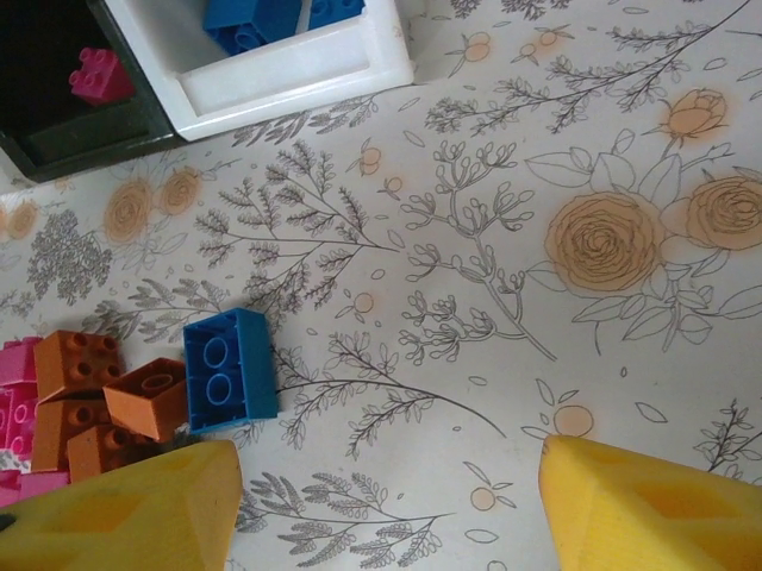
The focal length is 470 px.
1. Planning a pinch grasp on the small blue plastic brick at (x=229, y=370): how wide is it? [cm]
About 3.7 cm.
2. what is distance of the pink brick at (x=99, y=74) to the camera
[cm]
About 28.2 cm.
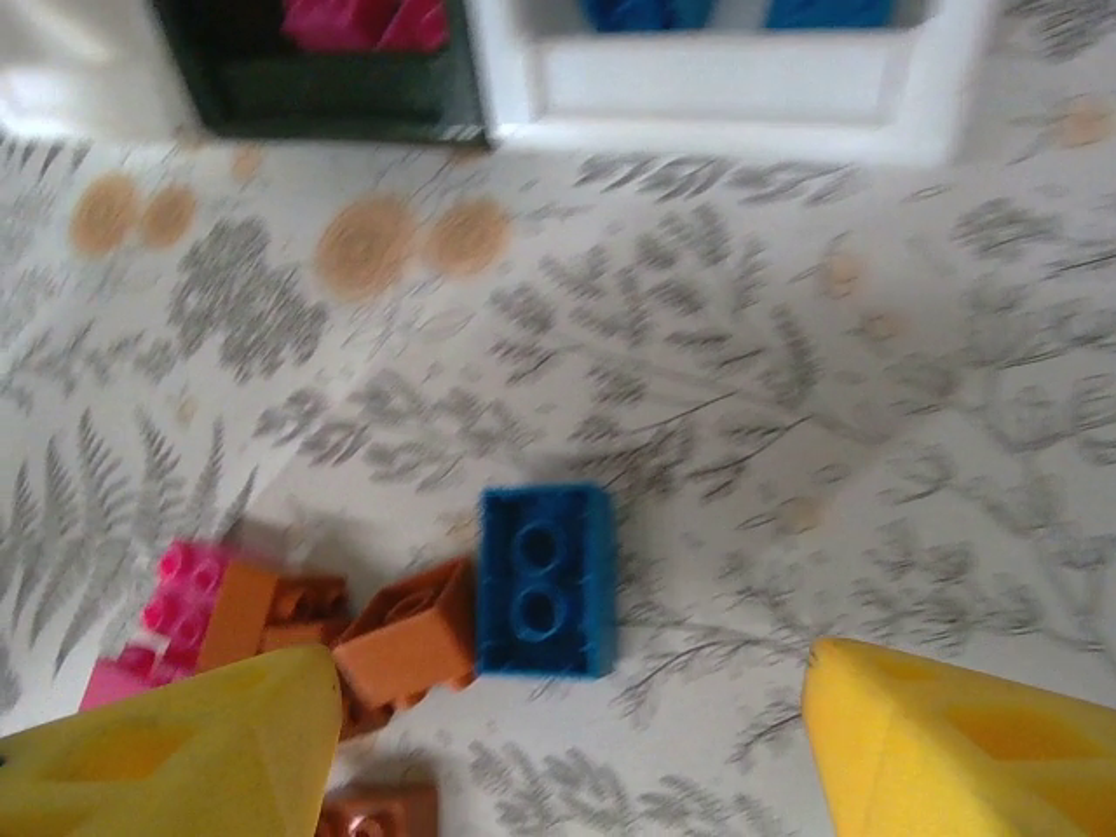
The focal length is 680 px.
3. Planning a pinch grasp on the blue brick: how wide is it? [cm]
About 3.6 cm.
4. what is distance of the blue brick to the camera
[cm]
About 17.5 cm.
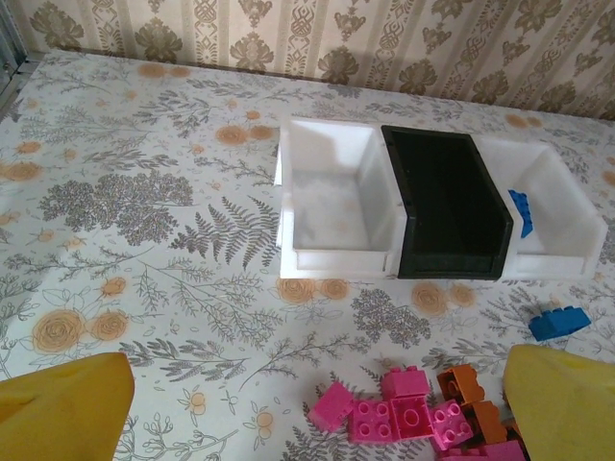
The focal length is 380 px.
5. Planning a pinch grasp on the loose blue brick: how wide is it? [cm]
About 3.0 cm.
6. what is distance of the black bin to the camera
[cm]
About 39.6 cm.
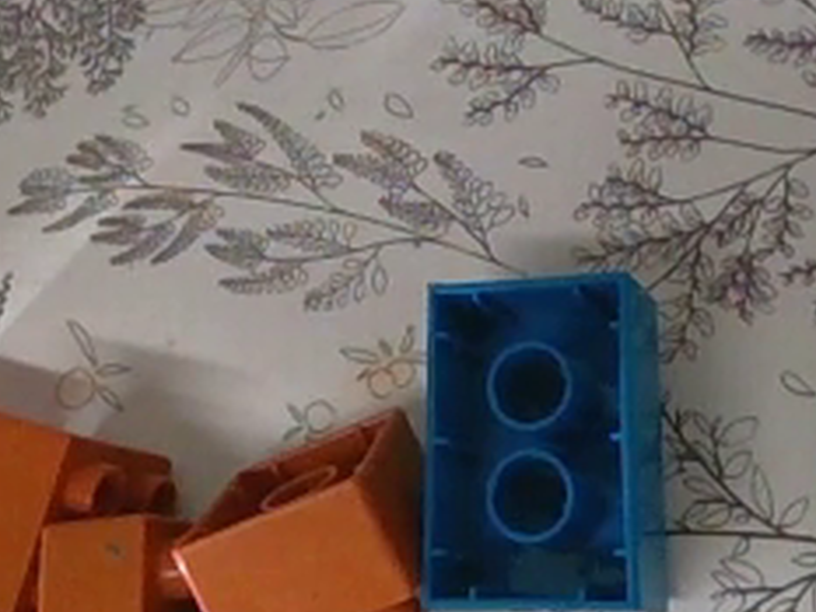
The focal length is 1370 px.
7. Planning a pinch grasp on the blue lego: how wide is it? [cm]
About 3.5 cm.
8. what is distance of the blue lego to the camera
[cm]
About 20.4 cm.
